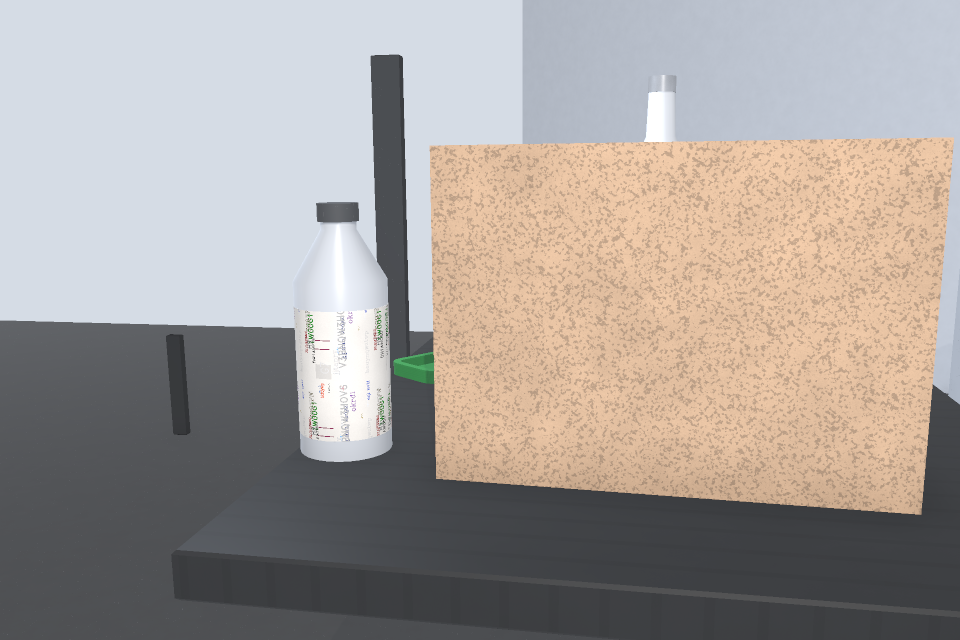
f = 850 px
distance from the bottle at (342, 343) to the spot at pixel (392, 254) is roughly 3.61 m
The photo places the bottle at (342, 343) at a depth of 0.59 m.
Of the spot at pixel (857, 444) and the spot at pixel (401, 70), the one nearer the lens is the spot at pixel (857, 444).
When the spot at pixel (19, 639) and the spot at pixel (753, 338) are compared by distance to the camera, the closer is the spot at pixel (753, 338).
The range from the camera to the spot at pixel (40, 413) is 3.74 m.
The spot at pixel (319, 417) is at a depth of 0.60 m.
As the crow flies, the spot at pixel (40, 413) to the spot at pixel (401, 70) is 2.25 m.
The distance from the camera to the spot at pixel (392, 254) is 4.17 m.
